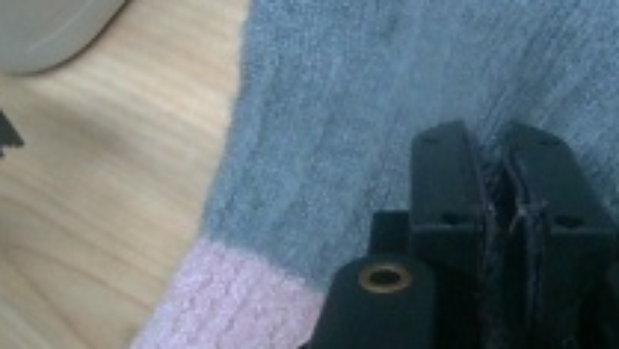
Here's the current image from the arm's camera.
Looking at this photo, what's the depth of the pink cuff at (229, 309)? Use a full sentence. From where the picture was taken, the pink cuff at (229, 309) is about 119 mm away.
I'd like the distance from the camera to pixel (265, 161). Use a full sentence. From where the picture was taken, pixel (265, 161) is about 119 mm away.
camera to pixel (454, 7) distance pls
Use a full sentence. Looking through the camera, pixel (454, 7) is about 111 mm away.
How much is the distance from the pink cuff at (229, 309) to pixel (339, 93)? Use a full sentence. The estimated distance from pixel (339, 93) to the pink cuff at (229, 309) is 43 mm.
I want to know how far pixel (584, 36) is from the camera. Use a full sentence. From the look of it, pixel (584, 36) is 104 mm from the camera.
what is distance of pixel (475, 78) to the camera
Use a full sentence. Measured from the camera, pixel (475, 78) is 103 mm away.
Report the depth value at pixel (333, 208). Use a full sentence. Along the camera's viewing axis, pixel (333, 208) is 108 mm out.
